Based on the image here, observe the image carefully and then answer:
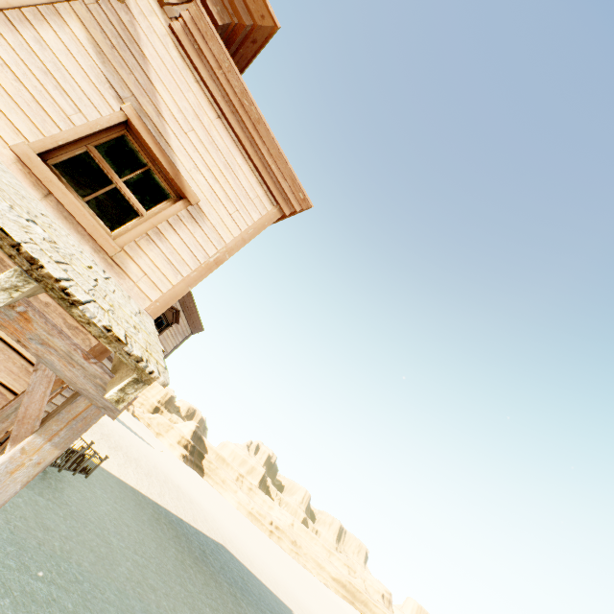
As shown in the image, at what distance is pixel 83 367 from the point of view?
1699 millimetres

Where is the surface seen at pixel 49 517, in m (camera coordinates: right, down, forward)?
(-6.73, 5.50, 8.02)

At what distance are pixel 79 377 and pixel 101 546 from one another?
1067cm

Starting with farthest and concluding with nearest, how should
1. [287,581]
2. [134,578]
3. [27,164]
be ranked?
1. [287,581]
2. [134,578]
3. [27,164]

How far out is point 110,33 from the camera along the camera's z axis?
3572mm

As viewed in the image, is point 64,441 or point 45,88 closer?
point 64,441

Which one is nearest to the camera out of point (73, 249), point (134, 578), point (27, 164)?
point (73, 249)

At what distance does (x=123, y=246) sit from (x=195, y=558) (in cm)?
1730

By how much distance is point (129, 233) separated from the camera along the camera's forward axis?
3594 mm

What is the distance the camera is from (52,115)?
10.5 feet

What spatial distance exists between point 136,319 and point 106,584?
8.80 m

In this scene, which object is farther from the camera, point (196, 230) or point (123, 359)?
point (196, 230)

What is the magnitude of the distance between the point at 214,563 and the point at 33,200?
20.5 m

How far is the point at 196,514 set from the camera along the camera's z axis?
26.0m

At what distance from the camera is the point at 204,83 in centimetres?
427

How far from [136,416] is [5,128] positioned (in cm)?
9223

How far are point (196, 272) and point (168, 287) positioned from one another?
1.33 feet

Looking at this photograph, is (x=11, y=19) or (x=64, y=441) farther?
(x=11, y=19)

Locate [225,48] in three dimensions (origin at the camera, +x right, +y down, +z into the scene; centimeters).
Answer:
(-126, -401, 476)

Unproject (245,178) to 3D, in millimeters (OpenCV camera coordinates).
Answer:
(-939, -1944, 4660)

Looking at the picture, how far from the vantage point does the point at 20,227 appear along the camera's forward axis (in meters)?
1.55

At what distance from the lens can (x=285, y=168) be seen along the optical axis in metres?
4.95

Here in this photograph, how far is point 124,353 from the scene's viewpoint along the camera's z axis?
1.58 m
